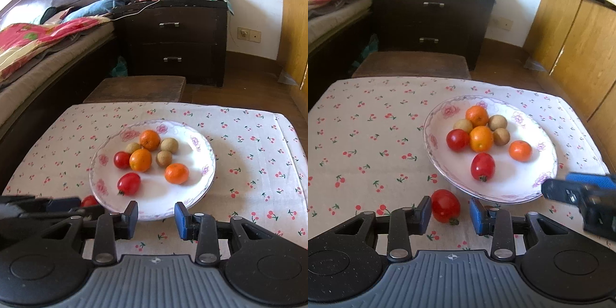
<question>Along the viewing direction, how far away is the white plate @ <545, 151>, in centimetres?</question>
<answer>24.1cm.</answer>
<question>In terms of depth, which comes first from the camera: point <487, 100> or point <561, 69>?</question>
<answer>Point <487, 100>.</answer>
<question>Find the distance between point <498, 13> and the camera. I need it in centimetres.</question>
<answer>95.7cm.</answer>
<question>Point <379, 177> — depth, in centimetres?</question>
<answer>19.0cm.</answer>
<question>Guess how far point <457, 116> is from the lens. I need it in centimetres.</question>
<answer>26.3cm.</answer>
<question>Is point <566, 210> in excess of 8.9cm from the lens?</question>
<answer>Yes.</answer>
